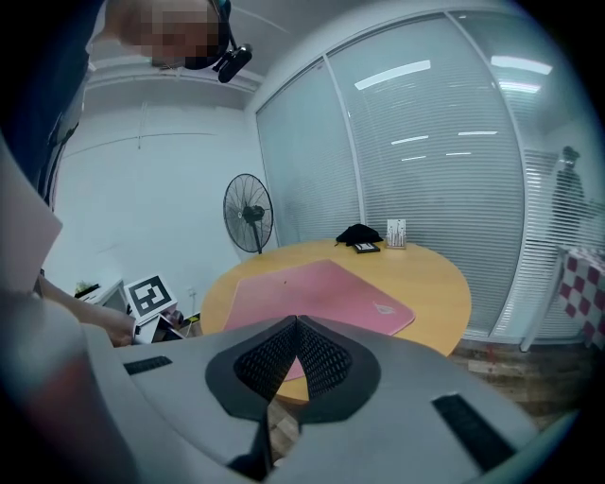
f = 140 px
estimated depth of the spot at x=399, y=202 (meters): 0.77
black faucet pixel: Not in this picture.
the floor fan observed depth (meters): 1.29
